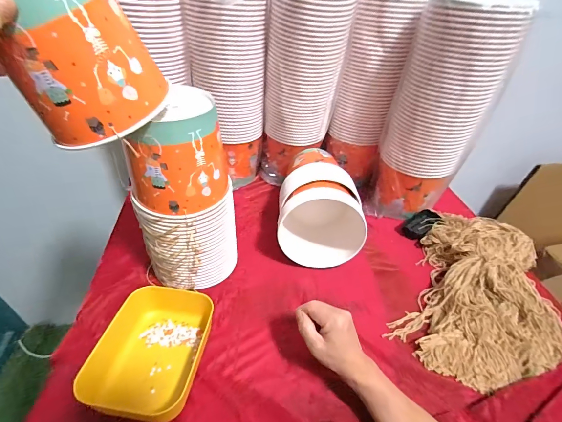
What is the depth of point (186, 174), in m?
0.44
